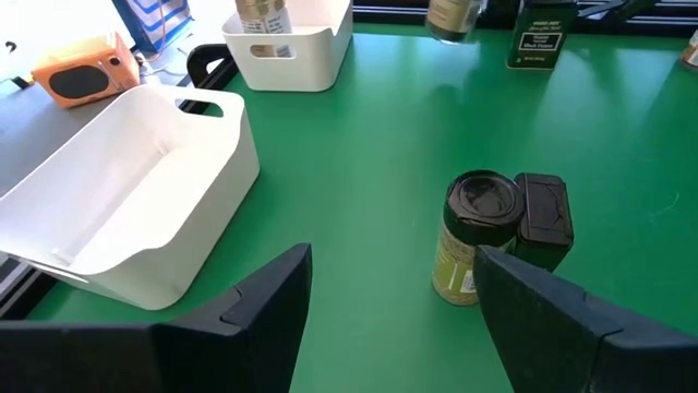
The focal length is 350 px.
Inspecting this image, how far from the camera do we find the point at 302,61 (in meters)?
0.424

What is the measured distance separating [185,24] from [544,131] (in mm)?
2981

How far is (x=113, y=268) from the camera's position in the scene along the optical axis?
0.226 meters

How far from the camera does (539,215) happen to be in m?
0.214

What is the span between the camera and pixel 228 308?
66 millimetres

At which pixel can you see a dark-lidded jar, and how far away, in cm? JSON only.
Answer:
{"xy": [479, 236], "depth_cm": 19.5}

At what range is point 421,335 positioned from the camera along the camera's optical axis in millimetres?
255

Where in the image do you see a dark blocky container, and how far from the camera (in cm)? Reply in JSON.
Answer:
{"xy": [544, 216], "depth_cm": 21.3}

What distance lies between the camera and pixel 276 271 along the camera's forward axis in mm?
84

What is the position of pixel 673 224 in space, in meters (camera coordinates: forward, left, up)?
(0.293, -0.269, -0.020)

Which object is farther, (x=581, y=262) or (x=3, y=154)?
(x=3, y=154)

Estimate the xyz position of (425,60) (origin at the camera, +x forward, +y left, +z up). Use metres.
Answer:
(0.487, -0.102, 0.192)

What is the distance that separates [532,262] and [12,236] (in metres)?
0.383

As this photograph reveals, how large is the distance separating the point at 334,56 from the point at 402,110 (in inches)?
4.39

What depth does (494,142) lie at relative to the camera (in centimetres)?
37.4

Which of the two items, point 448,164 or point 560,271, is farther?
point 448,164

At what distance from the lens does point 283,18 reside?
418 mm

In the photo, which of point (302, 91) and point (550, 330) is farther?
point (302, 91)

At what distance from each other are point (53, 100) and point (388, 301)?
2722 mm
